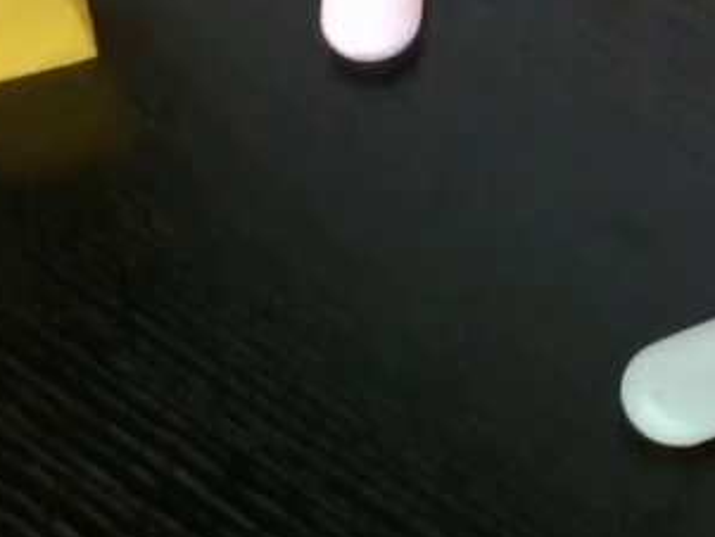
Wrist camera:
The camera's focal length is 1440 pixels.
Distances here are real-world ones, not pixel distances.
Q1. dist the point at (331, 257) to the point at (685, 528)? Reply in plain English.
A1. The distance from the point at (331, 257) to the point at (685, 528) is 9.4cm.

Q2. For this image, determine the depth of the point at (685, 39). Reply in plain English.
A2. Looking through the camera, the point at (685, 39) is about 32.6cm away.

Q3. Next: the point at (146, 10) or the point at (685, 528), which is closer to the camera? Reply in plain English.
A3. When the point at (146, 10) and the point at (685, 528) are compared by distance to the camera, the closer is the point at (685, 528).

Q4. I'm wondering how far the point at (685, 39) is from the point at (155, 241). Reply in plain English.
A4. In the real scene, the point at (155, 241) and the point at (685, 39) are separated by 12.7cm, point to point.

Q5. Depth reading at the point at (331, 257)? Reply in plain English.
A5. The point at (331, 257) appears at a camera distance of 31.0cm.

